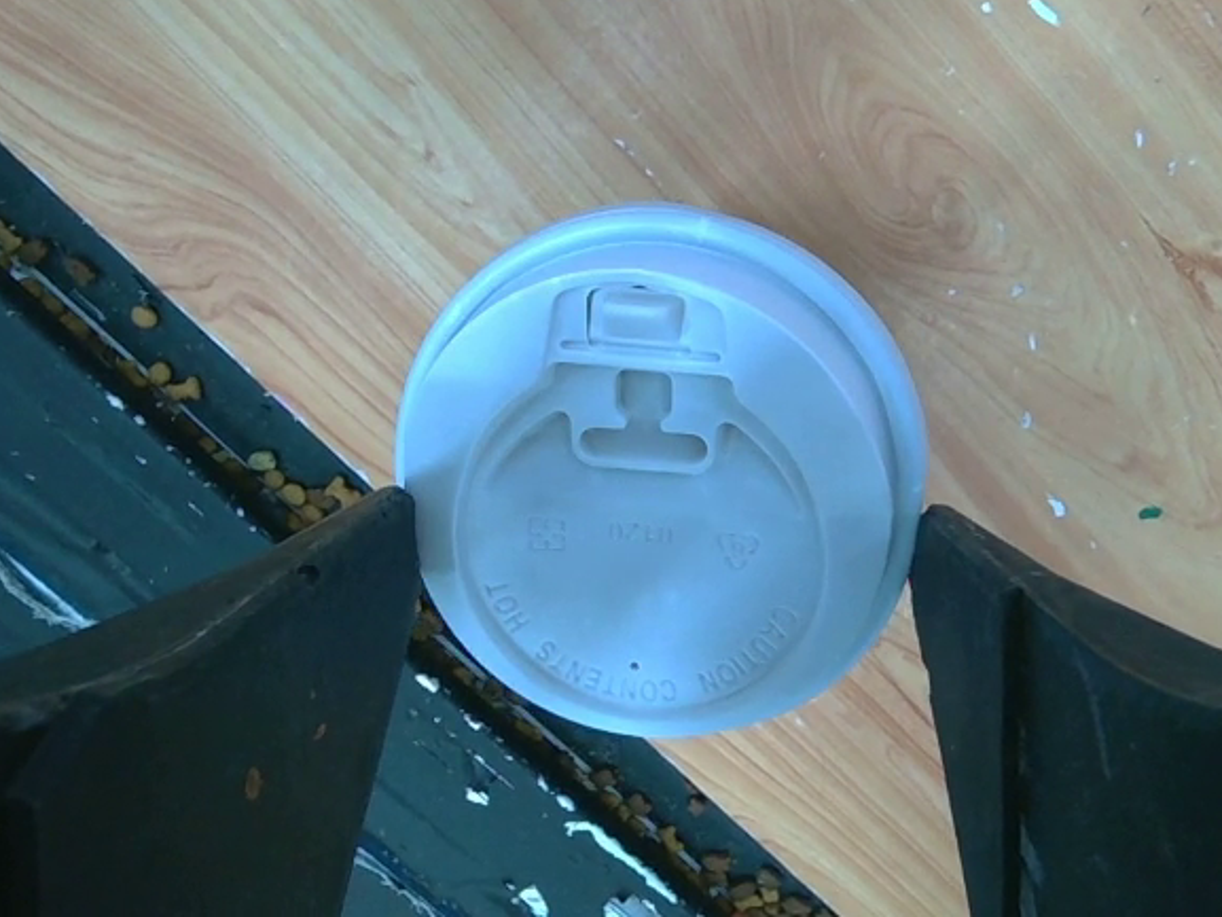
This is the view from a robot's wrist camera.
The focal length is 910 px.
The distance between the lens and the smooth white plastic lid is 137 millimetres.
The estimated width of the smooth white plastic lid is 80 millimetres.
